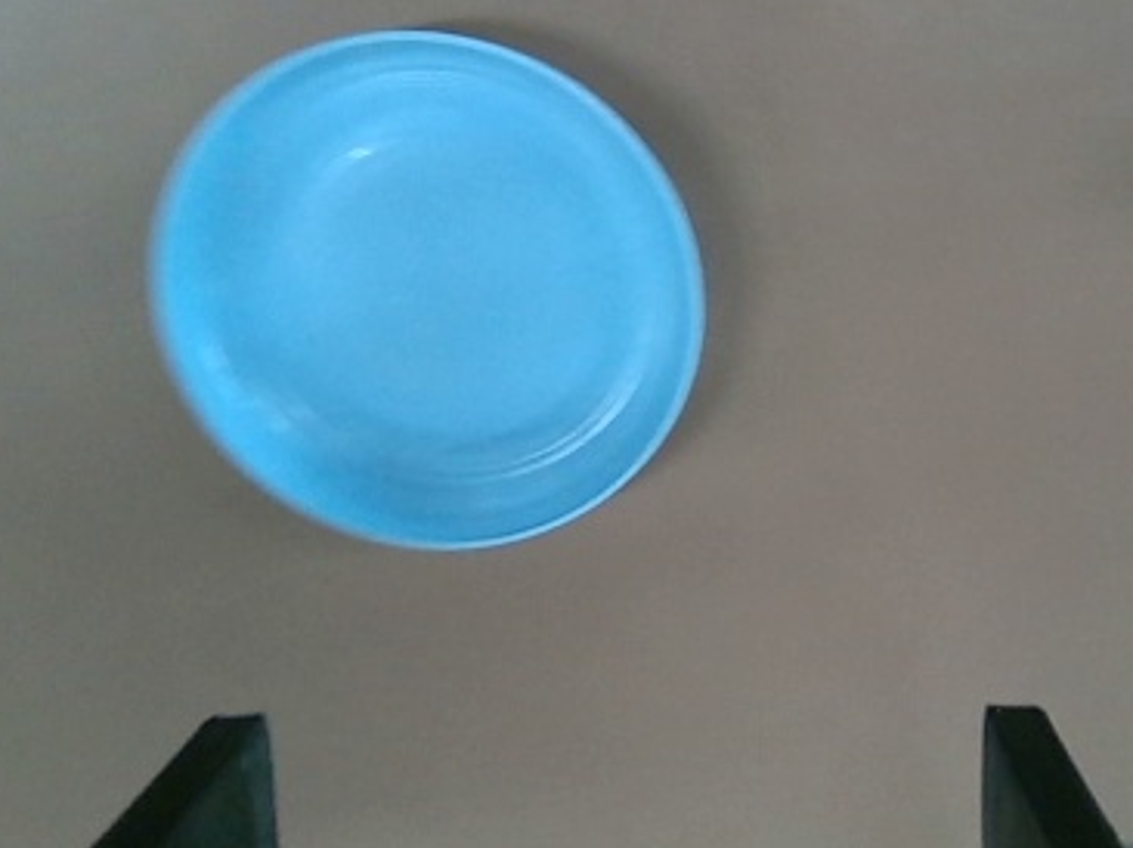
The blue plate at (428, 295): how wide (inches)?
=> 7.8 inches
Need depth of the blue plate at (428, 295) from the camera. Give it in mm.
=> 454 millimetres
